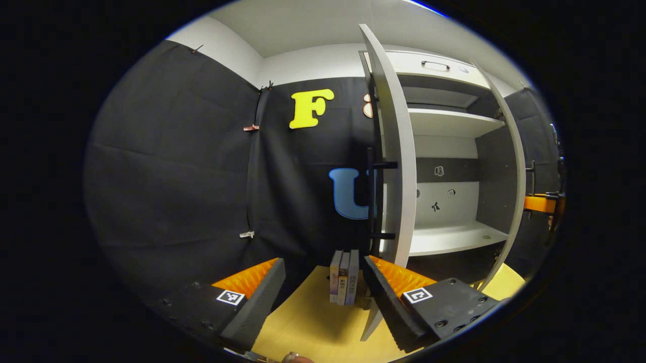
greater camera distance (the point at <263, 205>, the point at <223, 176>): point at <263, 205>
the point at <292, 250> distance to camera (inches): 37.3
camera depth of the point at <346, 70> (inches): 36.3
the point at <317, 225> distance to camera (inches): 37.1
